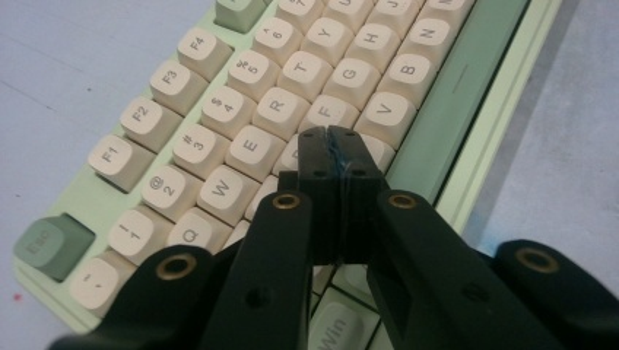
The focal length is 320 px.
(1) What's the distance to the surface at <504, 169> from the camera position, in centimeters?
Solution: roughly 12 cm
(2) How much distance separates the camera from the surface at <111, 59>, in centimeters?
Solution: roughly 20 cm
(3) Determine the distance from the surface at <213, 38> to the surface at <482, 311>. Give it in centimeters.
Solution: roughly 13 cm
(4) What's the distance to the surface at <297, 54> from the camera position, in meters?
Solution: roughly 0.13 m
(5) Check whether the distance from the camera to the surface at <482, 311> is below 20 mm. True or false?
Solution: false
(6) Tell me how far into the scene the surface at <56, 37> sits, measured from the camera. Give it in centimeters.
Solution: roughly 22 cm
